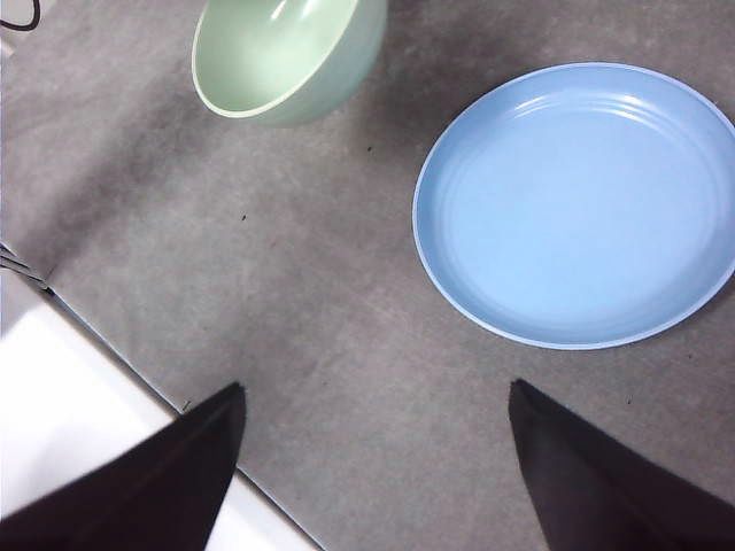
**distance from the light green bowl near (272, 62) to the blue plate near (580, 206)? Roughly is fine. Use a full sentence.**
A straight line from the light green bowl near (272, 62) to the blue plate near (580, 206) would be 24 centimeters long.

